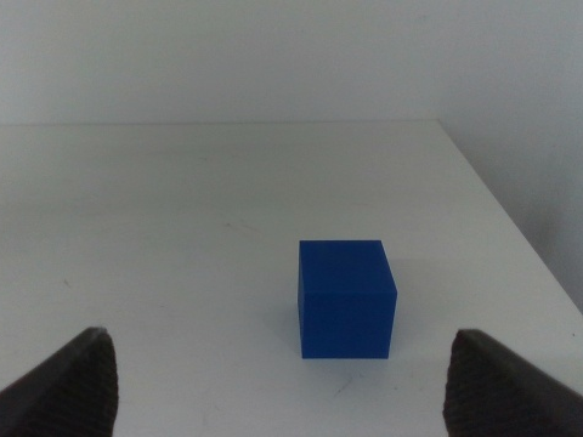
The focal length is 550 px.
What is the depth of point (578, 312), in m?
0.354
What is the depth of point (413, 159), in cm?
55.2
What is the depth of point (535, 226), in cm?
67.7
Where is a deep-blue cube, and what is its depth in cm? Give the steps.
Location: (347, 293)
Opposite edges: (347, 240), (347, 357)
Size in the image = 357 - 240 = 117 px
True size ≈ 6.8 cm
Distance = focal length · true size / size in the image = 550 · 6.8 / 117 = 32.0 cm
